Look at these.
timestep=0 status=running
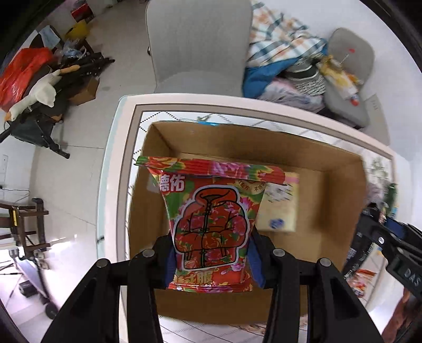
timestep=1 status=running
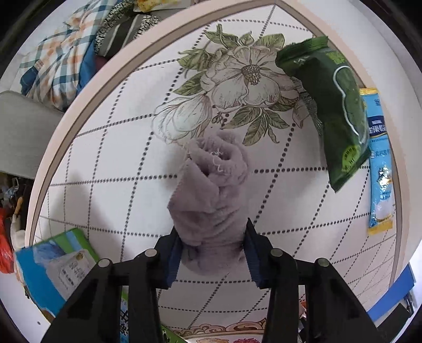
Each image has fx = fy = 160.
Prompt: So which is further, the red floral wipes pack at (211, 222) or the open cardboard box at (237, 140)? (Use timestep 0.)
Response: That would be the open cardboard box.

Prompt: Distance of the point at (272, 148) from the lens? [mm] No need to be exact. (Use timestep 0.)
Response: Depth: 209 millimetres.

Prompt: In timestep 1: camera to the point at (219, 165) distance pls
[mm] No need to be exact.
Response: It's about 81 millimetres away.

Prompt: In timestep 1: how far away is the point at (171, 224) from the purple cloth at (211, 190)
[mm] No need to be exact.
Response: Around 67 millimetres.

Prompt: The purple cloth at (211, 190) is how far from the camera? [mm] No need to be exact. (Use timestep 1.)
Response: 81 millimetres.

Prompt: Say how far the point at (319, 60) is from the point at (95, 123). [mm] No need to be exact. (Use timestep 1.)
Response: 197 millimetres or so.

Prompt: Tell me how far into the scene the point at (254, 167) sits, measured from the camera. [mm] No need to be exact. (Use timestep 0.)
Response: 78 millimetres or so.

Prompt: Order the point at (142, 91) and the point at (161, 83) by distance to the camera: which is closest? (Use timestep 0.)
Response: Should be the point at (161, 83).

